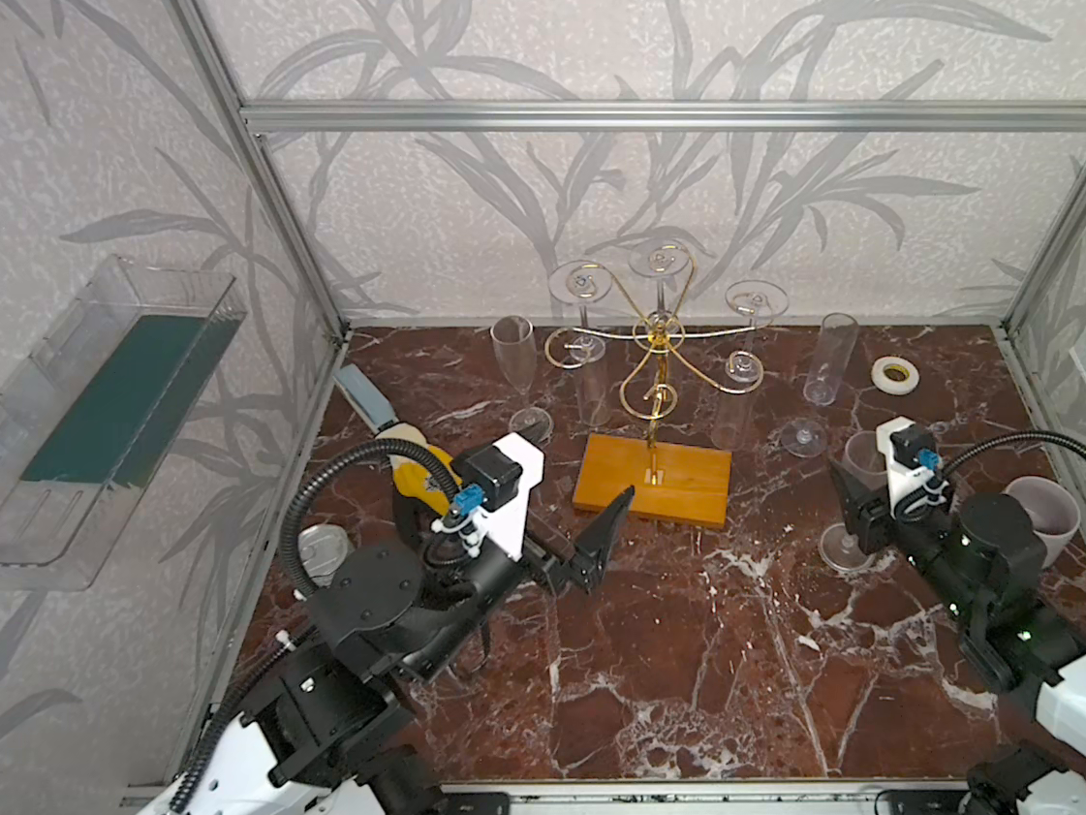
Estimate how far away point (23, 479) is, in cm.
64.8
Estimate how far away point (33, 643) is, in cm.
67.0
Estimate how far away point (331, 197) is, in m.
1.082
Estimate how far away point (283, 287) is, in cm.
112.7
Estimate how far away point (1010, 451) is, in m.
1.077
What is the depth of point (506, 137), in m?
1.014
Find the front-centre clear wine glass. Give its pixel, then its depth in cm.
(836, 332), 91.5 cm
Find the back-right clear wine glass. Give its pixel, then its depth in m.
(757, 301), 0.802 m
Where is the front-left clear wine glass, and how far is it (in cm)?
(514, 336), 94.2 cm
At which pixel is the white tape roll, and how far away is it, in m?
(892, 375), 1.159 m
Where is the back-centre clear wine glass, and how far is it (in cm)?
(666, 262), 82.6 cm
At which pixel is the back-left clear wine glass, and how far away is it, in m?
(581, 284), 0.801 m
